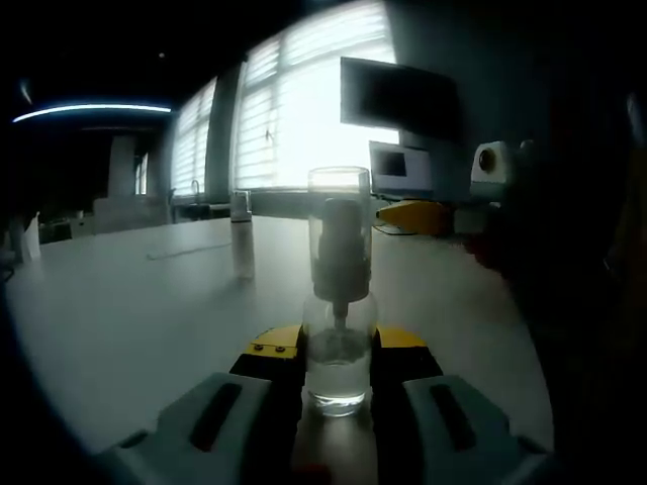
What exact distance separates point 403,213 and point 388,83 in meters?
0.920

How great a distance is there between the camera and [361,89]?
0.779 meters

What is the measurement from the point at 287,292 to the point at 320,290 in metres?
0.178

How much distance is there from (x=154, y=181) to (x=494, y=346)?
5542 mm

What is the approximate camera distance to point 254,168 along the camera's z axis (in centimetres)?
183.5

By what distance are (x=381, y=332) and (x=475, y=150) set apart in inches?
41.65

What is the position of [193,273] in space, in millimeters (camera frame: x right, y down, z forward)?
(-212, 60, 281)

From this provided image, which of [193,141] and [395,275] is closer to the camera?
[395,275]

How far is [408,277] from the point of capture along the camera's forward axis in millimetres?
297

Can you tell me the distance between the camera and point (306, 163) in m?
1.521

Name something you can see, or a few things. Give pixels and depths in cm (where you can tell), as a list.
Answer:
- monitor (399, 96): 78.7 cm
- white table (131, 314)
- clear cover (338, 188)
- clear pump bottle (338, 369)
- spray bottle (241, 232): 26.1 cm

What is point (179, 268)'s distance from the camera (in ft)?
0.968

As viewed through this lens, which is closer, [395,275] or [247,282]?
[247,282]

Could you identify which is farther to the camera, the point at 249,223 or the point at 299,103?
the point at 299,103

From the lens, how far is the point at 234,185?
2.030 meters

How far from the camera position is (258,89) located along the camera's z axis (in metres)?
1.748

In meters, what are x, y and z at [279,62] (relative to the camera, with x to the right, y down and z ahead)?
(-0.501, -1.707, 1.572)

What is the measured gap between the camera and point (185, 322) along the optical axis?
6.14 inches
